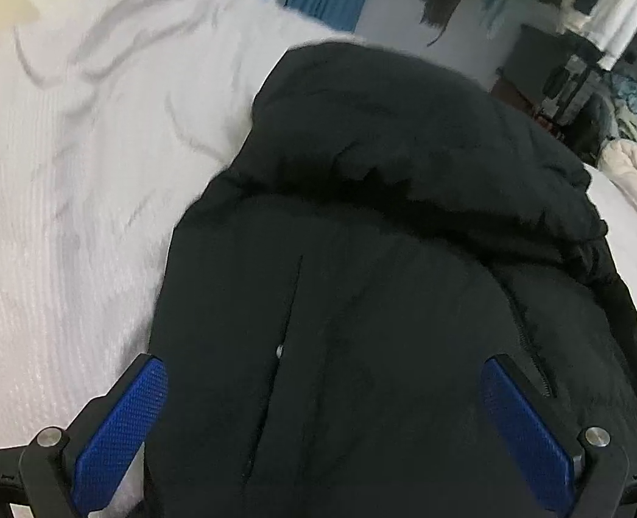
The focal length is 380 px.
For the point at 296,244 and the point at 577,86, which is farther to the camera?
the point at 577,86

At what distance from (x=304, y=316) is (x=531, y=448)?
18.0 cm

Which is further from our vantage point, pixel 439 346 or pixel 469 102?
pixel 469 102

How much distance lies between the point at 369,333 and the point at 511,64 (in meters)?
2.353

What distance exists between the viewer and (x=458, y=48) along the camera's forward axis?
1.952 m

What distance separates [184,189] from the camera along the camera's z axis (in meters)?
0.313

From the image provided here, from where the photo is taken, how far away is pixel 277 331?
0.759 feet

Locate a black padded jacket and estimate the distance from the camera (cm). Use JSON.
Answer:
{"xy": [393, 264], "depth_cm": 29.1}

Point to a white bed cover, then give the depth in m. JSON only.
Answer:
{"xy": [27, 203], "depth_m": 0.219}

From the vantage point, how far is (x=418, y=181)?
0.959ft

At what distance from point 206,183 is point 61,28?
0.327 m

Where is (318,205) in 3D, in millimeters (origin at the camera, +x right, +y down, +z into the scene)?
(0, -44, 313)

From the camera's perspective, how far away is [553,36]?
1.482 meters

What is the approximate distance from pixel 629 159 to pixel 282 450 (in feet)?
7.022

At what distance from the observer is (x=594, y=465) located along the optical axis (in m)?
0.054

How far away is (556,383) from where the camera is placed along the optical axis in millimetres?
251

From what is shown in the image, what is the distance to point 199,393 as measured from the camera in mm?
187

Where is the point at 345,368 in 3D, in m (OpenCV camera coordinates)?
(0.016, 0.066, 0.222)

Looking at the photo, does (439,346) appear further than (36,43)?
No
